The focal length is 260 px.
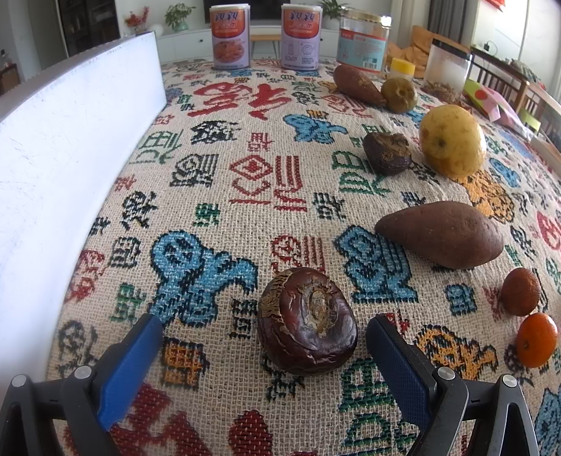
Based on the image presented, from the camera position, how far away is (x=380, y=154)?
0.602ft

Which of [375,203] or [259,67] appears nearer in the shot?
[375,203]

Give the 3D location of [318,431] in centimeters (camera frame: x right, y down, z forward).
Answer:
(1.8, 8.3, 8.2)

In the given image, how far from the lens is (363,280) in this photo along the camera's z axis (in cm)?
13.1

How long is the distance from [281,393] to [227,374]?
0.081ft

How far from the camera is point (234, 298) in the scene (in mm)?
121

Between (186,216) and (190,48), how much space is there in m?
2.851

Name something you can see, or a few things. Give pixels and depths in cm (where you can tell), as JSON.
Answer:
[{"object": "small dark fruit", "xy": [387, 152], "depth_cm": 18.2}, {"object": "table", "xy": [265, 186], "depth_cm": 17.5}, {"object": "jar", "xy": [362, 43], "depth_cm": 33.4}, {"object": "white board", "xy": [13, 177]}, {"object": "dark wrinkled fruit", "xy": [307, 320], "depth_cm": 9.3}, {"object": "yellow pear", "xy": [452, 141], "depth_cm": 17.1}]

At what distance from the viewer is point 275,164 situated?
19.3 cm

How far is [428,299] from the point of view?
0.126 m

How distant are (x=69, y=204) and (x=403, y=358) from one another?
0.611 feet

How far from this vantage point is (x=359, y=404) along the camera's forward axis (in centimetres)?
9.0

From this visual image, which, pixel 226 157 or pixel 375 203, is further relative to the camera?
pixel 226 157

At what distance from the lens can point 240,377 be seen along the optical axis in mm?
96

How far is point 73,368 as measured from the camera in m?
0.085

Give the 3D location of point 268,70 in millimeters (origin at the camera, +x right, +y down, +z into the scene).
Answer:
(-14, -251, 358)

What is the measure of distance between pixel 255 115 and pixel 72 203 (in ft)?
0.627

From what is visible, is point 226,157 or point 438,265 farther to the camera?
point 226,157
